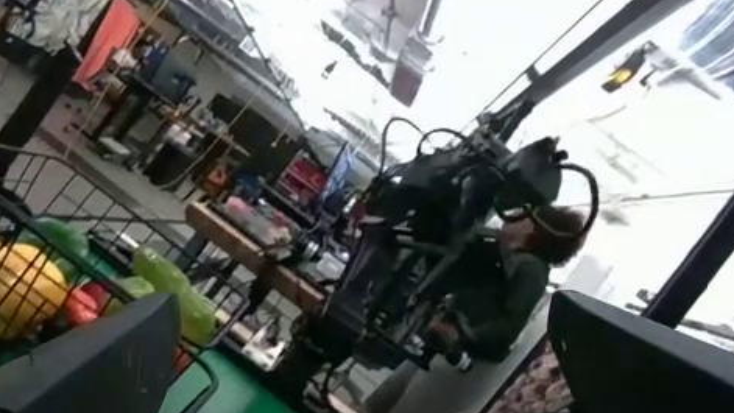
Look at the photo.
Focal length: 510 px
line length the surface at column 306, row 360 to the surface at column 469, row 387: 1.42 metres.
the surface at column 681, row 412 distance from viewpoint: 0.08 metres.
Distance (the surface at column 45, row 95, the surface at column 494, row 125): 2.36 metres.
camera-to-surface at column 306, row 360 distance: 0.73 metres.
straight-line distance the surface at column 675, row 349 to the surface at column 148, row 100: 5.84 metres.
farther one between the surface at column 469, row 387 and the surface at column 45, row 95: The surface at column 45, row 95.
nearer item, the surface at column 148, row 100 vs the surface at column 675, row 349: The surface at column 675, row 349.
